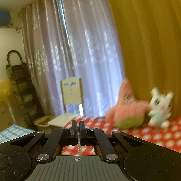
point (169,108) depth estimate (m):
0.47
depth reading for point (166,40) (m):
0.46
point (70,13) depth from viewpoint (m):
1.45
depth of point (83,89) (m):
1.66
